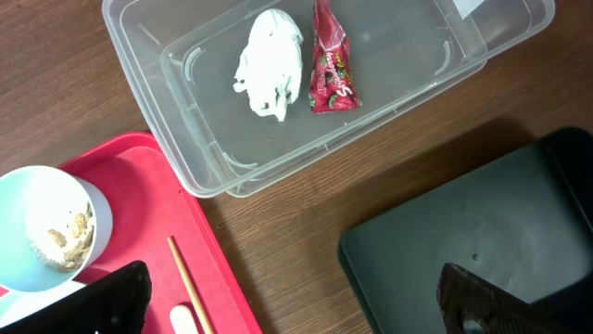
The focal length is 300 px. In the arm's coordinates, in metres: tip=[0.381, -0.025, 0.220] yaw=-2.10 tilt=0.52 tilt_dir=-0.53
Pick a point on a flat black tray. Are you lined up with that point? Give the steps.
Flat black tray: at (445, 241)
Where the gripper would land: (294, 217)
Error right in the image ~ 0.159 m
Error up in the image ~ -0.024 m
Image right, in the arm's axes = (cos(yaw), sin(yaw)) = (cos(-2.10), sin(-2.10)) = (-0.505, -0.863)
Image up, in the arm's axes = (-sin(yaw), cos(yaw)) = (0.863, -0.505)
Move = error right * image right + error up * image up = 0.159 * (-0.505, -0.863) + (-0.024) * (0.863, -0.505) = (-0.101, -0.125) m
New position = tip + move = (0.381, -0.025) + (-0.101, -0.125) = (0.280, -0.150) m
Length of the move = sqrt((-0.101)**2 + (-0.125)**2) = 0.161 m
Lined up (within 0.02 m)? 0.161 >= 0.02, so no
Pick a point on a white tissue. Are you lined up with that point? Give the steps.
White tissue: at (269, 60)
Where the gripper would land: (294, 217)
Error right in the image ~ -0.026 m
Error up in the image ~ 0.157 m
Image right, in the arm's axes = (cos(yaw), sin(yaw)) = (cos(-2.10), sin(-2.10)) = (-0.505, -0.863)
Image up, in the arm's axes = (-sin(yaw), cos(yaw)) = (0.863, -0.505)
Move = error right * image right + error up * image up = -0.026 * (-0.505, -0.863) + 0.157 * (0.863, -0.505) = (0.149, -0.057) m
New position = tip + move = (0.381, -0.025) + (0.149, -0.057) = (0.530, -0.082) m
Length of the move = sqrt(0.149**2 + (-0.057)**2) = 0.160 m
Lined up (within 0.02 m)? 0.160 >= 0.02, so no
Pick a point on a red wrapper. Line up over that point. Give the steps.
Red wrapper: at (332, 60)
Where the gripper would land: (294, 217)
Error right in the image ~ 0.039 m
Error up in the image ~ 0.164 m
Image right, in the arm's axes = (cos(yaw), sin(yaw)) = (cos(-2.10), sin(-2.10)) = (-0.505, -0.863)
Image up, in the arm's axes = (-sin(yaw), cos(yaw)) = (0.863, -0.505)
Move = error right * image right + error up * image up = 0.039 * (-0.505, -0.863) + 0.164 * (0.863, -0.505) = (0.122, -0.116) m
New position = tip + move = (0.381, -0.025) + (0.122, -0.116) = (0.503, -0.141) m
Length of the move = sqrt(0.122**2 + (-0.116)**2) = 0.168 m
Lined up before the move (within 0.02 m)? 0.168 >= 0.02, so no
